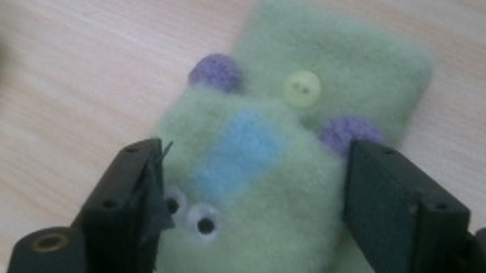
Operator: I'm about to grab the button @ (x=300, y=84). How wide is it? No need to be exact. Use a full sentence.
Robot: In reality, the button @ (x=300, y=84) is 11 millimetres wide.
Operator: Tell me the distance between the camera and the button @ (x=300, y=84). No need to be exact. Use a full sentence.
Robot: From where the picture was taken, the button @ (x=300, y=84) is about 121 millimetres away.
